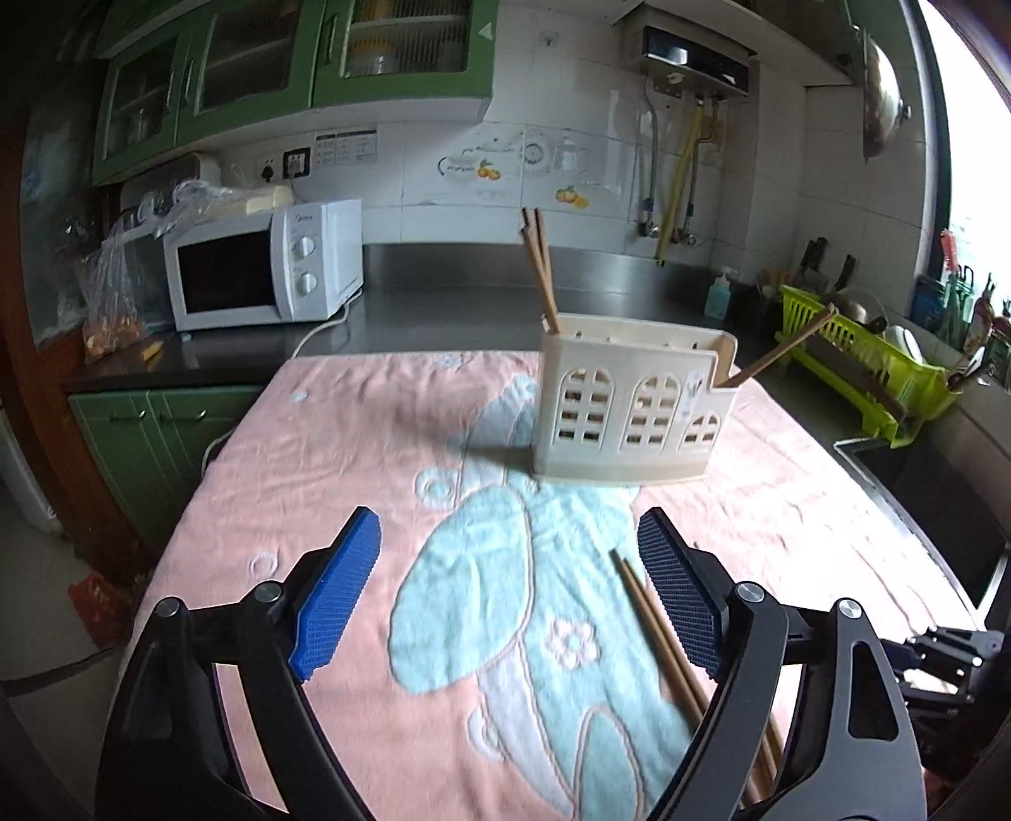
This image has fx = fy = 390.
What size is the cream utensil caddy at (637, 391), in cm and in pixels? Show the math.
Physical span ≈ 15.5 cm
Opposite edges: (630, 483), (643, 321)
Apparent span = √((643 - 630)² + (483 - 321)²) = 163 px
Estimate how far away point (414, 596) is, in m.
0.244
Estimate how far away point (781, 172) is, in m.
0.815
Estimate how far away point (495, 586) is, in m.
0.260
